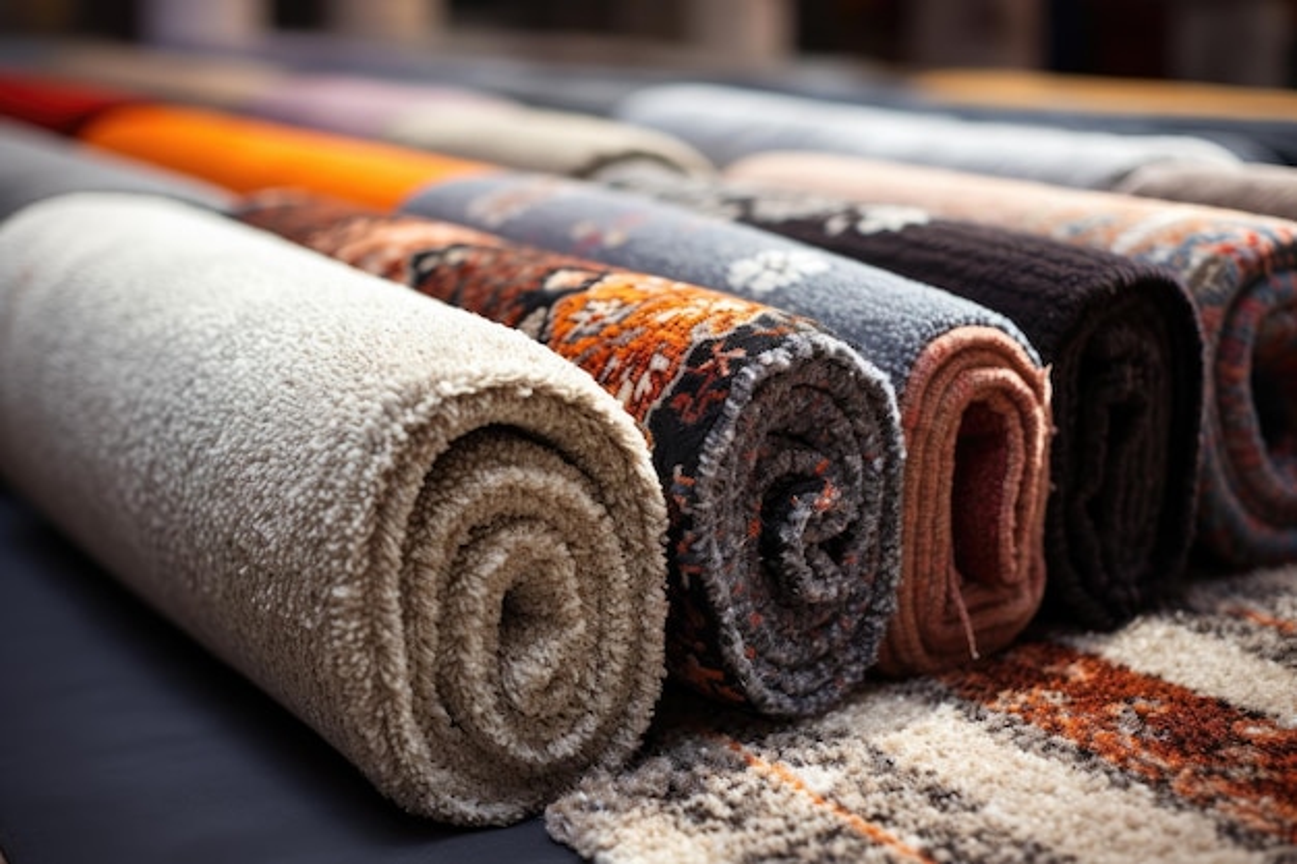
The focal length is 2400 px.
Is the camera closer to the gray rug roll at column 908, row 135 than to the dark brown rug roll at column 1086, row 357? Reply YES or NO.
NO.
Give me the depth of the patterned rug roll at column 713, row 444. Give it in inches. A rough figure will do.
56 in.
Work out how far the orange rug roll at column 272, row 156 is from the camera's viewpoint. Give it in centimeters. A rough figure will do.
237 cm.
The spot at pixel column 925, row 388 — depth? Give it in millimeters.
1508 mm.
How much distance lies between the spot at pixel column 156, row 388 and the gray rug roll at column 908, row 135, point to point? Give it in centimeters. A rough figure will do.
85 cm.
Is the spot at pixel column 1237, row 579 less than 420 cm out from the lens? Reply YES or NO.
YES.
